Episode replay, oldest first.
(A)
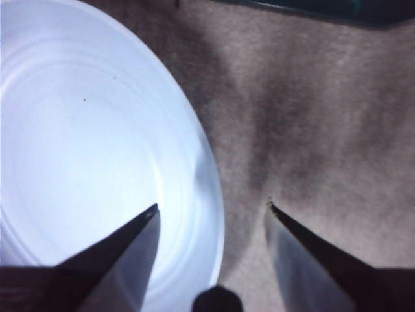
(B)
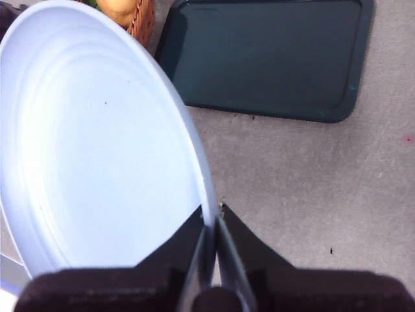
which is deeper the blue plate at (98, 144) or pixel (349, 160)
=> Pixel (349, 160).
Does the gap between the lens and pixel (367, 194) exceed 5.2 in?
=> Yes.
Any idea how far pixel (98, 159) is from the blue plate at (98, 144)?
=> 0.4 in.
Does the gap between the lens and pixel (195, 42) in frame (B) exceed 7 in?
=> Yes.
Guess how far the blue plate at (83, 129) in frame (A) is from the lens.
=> 6.3 in.
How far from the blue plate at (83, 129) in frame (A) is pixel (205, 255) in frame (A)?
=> 3.7 in.
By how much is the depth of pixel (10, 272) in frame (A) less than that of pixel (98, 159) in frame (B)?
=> 5.1 in.
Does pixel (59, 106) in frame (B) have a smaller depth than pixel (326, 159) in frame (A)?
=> No.
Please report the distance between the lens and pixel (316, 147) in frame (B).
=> 12.5 in.
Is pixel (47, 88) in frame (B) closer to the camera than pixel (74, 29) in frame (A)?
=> No.
